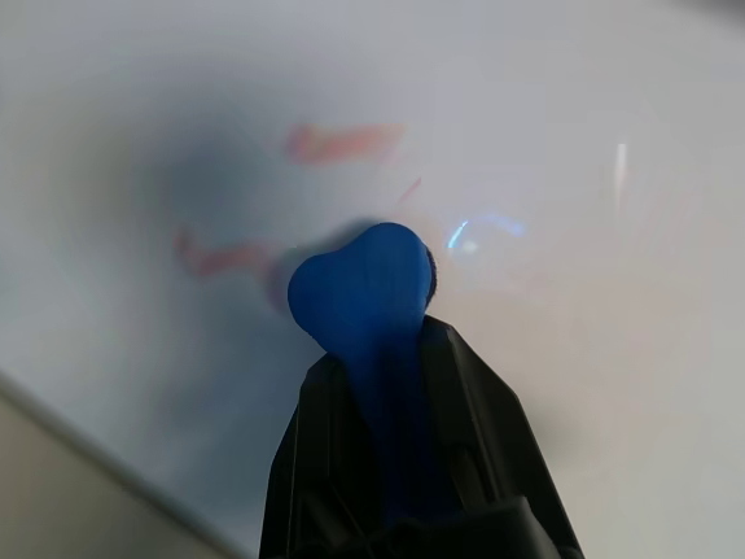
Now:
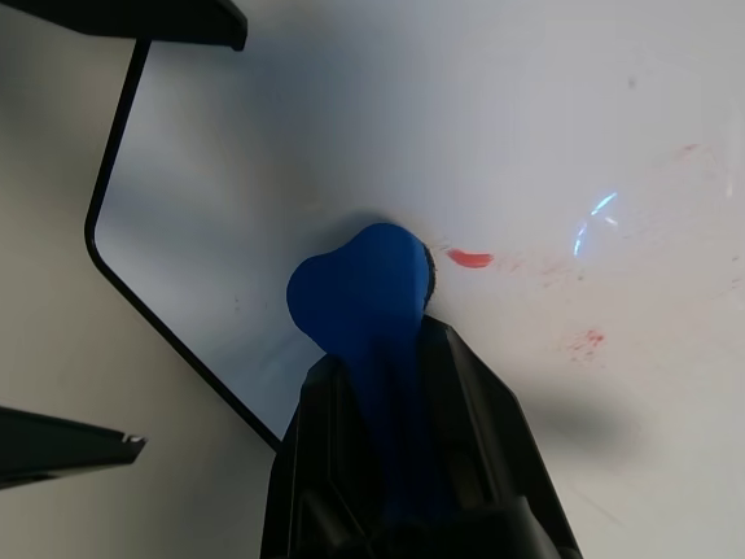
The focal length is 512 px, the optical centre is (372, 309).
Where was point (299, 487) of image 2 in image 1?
on the gripper
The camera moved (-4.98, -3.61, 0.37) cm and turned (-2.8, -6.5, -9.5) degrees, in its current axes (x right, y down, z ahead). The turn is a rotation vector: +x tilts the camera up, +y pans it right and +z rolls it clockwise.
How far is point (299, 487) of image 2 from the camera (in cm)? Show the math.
Same point in image 1: it moves with the camera, so can't triangulate
Estimated depth: about 9.1 cm
